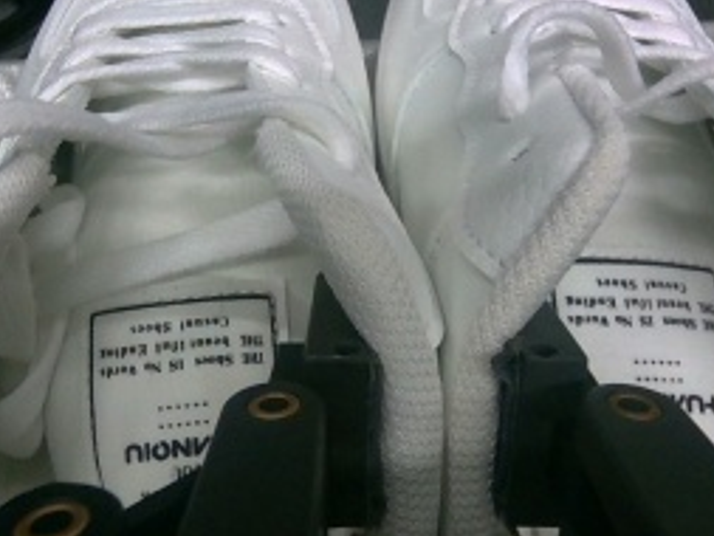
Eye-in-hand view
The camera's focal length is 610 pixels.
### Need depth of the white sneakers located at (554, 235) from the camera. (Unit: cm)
The depth is 9.0 cm.

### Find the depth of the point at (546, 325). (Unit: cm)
That's 9.0 cm.

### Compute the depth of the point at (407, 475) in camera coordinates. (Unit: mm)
The point at (407, 475) sits about 84 mm away.

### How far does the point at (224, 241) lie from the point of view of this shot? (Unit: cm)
14.4 cm.

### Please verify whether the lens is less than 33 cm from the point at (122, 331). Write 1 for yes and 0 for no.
1

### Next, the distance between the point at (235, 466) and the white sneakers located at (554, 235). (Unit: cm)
My estimate is 5.6 cm.

